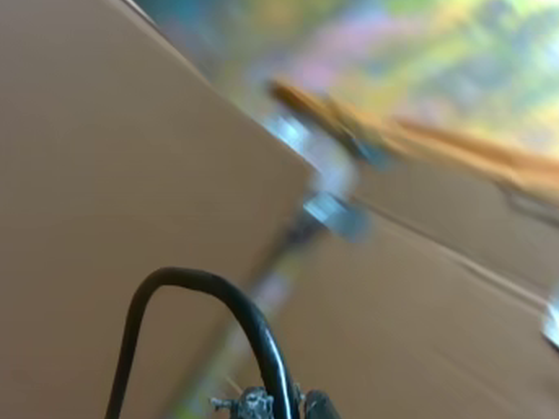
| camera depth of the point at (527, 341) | 528 mm |
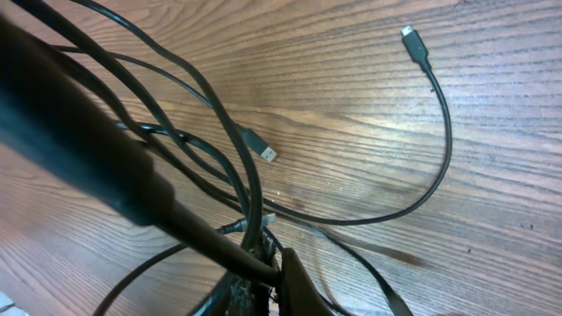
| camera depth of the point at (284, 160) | 288 mm |
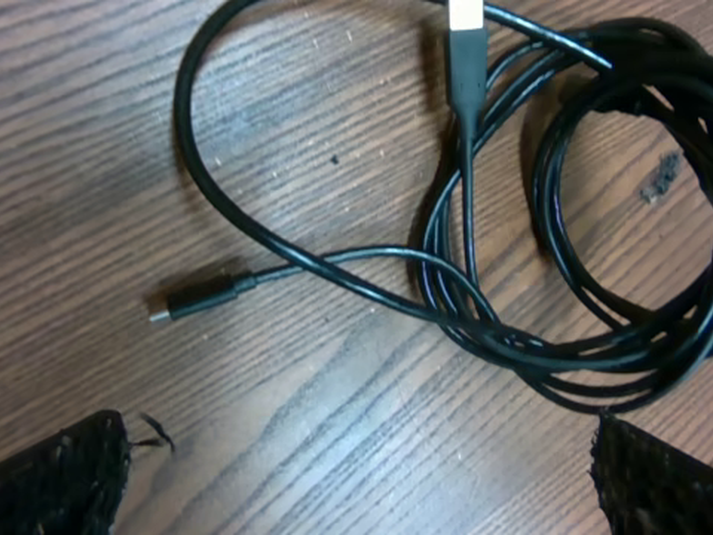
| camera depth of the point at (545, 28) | 166 mm |
